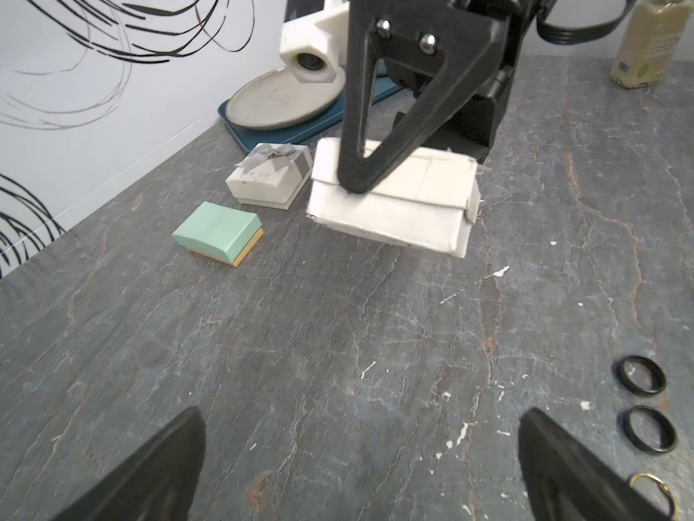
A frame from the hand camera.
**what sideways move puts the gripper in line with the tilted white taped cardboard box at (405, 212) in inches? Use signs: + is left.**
-0.7

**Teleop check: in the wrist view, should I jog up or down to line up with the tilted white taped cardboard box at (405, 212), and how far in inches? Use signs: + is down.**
-1.3

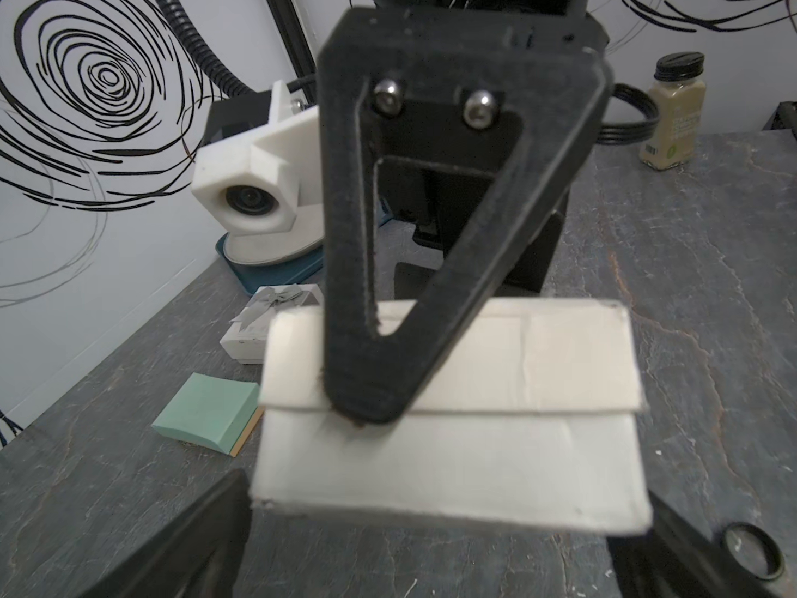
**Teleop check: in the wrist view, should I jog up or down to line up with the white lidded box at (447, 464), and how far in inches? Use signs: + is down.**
-1.1

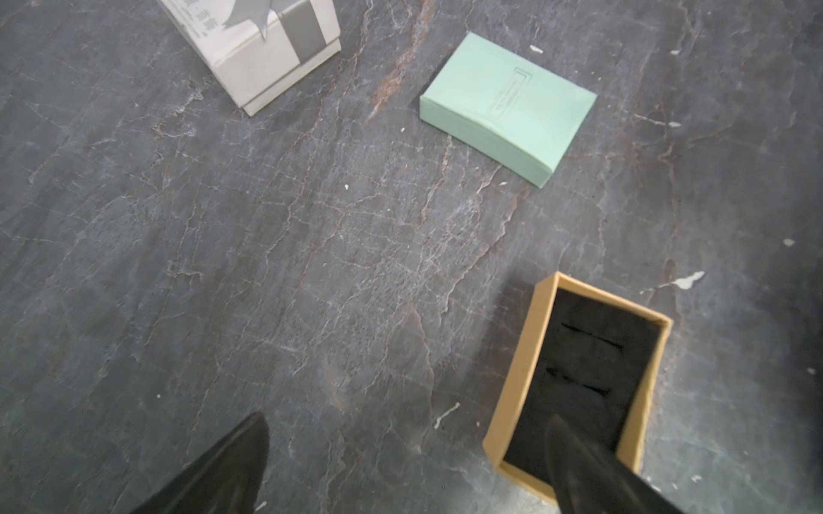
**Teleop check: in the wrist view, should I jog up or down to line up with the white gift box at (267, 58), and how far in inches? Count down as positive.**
-4.3

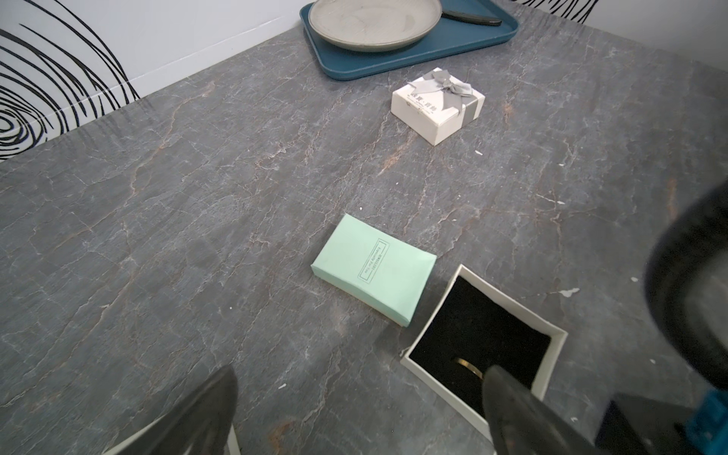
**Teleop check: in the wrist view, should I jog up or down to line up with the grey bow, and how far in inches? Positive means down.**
-3.6

